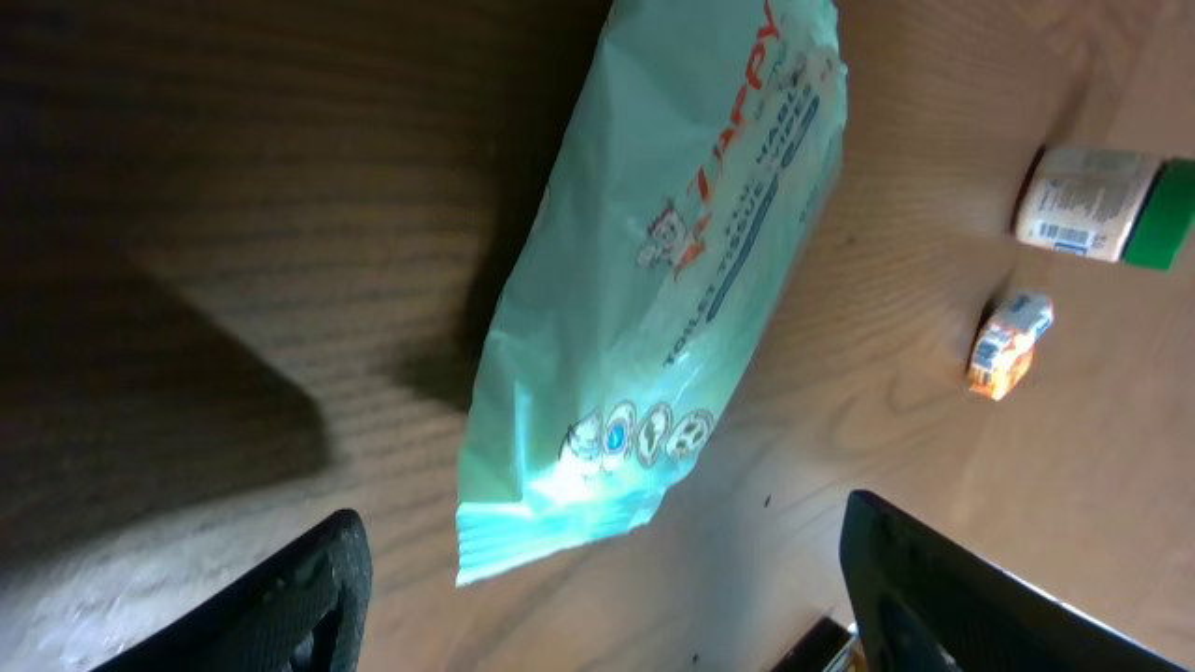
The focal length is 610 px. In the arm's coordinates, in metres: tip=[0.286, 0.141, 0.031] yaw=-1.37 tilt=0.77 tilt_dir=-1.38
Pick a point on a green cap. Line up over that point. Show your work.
Green cap: pixel (1167, 213)
Going straight down, the gripper lands at: (531, 508)
Error right in the picture ≈ 0.418 m
Error up in the picture ≈ -0.010 m (measured parallel to the ground, though from here the point appears above the landing spot)
Picture right, in the arm's axes = (cos(yaw), sin(yaw)) = (cos(-1.37), sin(-1.37)) = (0.199, -0.980)
Picture up, in the arm's axes = (-sin(yaw), cos(yaw)) = (0.980, 0.199)
Move = error right * picture right + error up * picture up = 0.418 * (0.199, -0.980) + (-0.010) * (0.980, 0.199) = (0.073, -0.412) m
Goal = tip + move = (0.286, 0.141) + (0.073, -0.412) = (0.359, -0.271) m
Distance to move = sqrt(0.073^2 + (-0.412)^2) = 0.418 m
Already lined up (within 0.02 m)? 0.418 >= 0.02, so no
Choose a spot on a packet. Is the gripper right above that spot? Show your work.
Packet: pixel (695, 174)
Going straight down, the gripper lands at: (531, 508)
Error right in the picture ≈ 0.034 m
Error up in the picture ≈ 0.053 m
Picture right, in the arm's axes = (cos(yaw), sin(yaw)) = (cos(-1.37), sin(-1.37)) = (0.199, -0.980)
Picture up, in the arm's axes = (-sin(yaw), cos(yaw)) = (0.980, 0.199)
Move = error right * picture right + error up * picture up = 0.034 * (0.199, -0.980) + 0.053 * (0.980, 0.199) = (0.059, -0.023) m
Goal = tip + move = (0.286, 0.141) + (0.059, -0.023) = (0.345, 0.118) m
Distance to move = sqrt(0.059^2 + (-0.023)^2) = 0.063 m
Lined up (within 0.02 m)? 0.063 >= 0.02, so no
